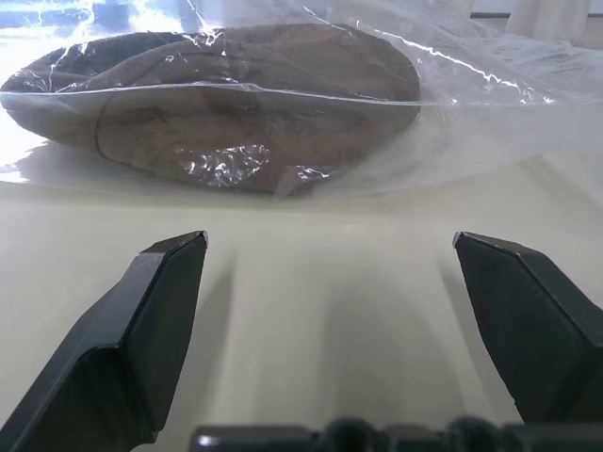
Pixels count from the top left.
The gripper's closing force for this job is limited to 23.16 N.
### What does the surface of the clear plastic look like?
Shiny and wrinkled

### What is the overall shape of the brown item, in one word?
Oval

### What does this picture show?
A brown, cap-like item in a clear plastic bag lies on a pale surface, with two dark gripper fingers in front of it.

### Let me know the depth of the cap seen at (x=236, y=112). No need to be exact. Tell me briefly.
Roughly 133 mm.

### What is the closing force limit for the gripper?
23.16 N

### What's the depth to pixel (x=250, y=290)? No need to be exact. Tell me briefly.
It's about 119 mm away.

